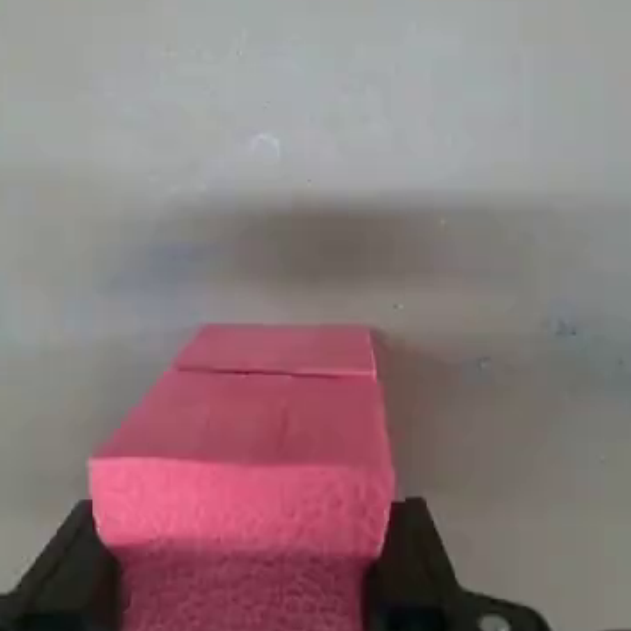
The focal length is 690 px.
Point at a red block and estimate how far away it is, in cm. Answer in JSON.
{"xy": [242, 491], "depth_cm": 12.3}
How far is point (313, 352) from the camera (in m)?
0.22
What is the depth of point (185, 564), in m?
0.13
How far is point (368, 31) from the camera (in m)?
0.23
